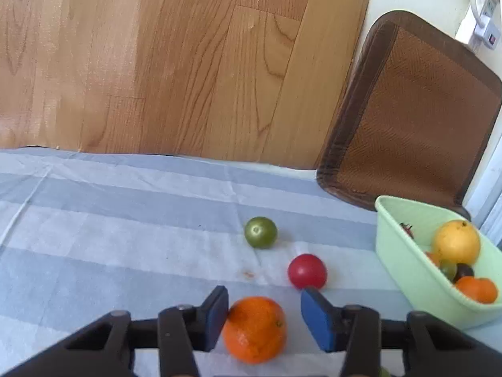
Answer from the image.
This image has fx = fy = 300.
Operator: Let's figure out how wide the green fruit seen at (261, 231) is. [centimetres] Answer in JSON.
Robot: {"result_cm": 2.8}
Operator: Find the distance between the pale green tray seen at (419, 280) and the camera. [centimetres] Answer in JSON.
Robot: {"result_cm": 23.0}
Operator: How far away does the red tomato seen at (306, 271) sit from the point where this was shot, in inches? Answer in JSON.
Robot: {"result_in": 8.5}
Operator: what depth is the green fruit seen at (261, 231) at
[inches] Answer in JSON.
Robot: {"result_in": 9.8}
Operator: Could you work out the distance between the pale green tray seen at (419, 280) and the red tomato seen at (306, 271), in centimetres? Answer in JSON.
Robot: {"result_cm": 10.3}
